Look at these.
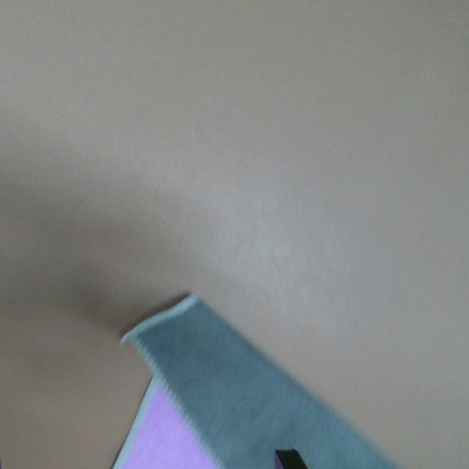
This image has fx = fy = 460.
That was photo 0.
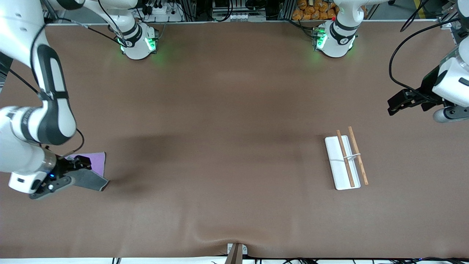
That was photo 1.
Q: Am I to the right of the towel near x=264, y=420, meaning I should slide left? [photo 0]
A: No.
